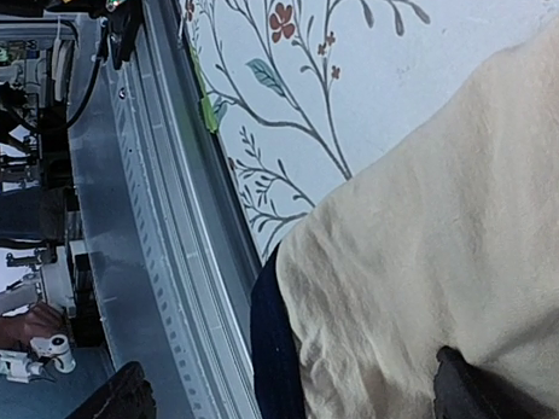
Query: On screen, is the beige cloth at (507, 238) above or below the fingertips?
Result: Above
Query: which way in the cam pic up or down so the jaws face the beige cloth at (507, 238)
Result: Up
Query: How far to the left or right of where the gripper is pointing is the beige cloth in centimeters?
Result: 4.4 centimeters right
